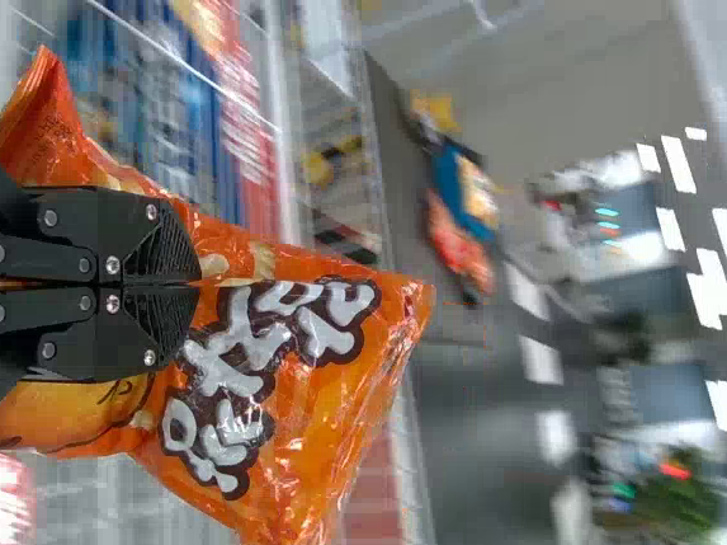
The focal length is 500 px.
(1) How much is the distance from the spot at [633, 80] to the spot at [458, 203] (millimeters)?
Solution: 761 mm
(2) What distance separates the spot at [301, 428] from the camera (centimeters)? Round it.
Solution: 16 cm
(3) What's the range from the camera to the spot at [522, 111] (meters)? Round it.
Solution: 1.80 m
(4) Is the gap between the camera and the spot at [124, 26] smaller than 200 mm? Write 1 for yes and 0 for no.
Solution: 0
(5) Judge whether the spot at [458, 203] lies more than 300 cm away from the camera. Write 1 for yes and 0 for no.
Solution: 0
